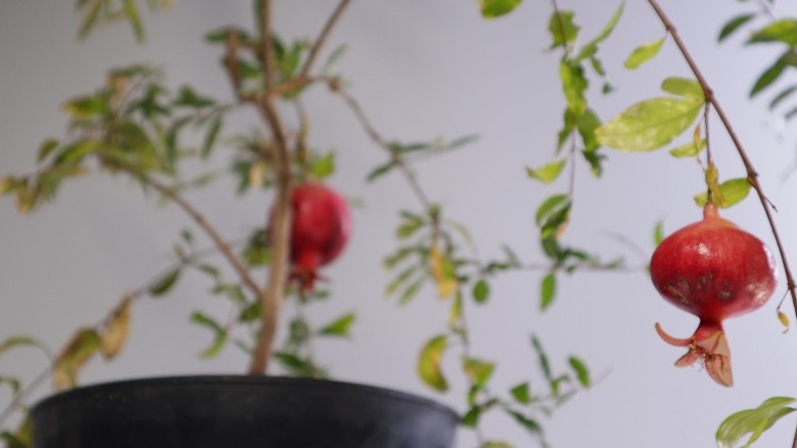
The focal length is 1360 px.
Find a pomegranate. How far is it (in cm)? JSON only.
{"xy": [711, 285], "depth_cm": 46.4}
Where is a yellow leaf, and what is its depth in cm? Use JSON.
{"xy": [115, 329], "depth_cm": 73.0}
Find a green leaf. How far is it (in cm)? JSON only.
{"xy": [649, 124], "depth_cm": 50.2}
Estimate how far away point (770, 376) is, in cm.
77.5
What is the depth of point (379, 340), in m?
0.973
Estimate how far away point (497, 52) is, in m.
1.005
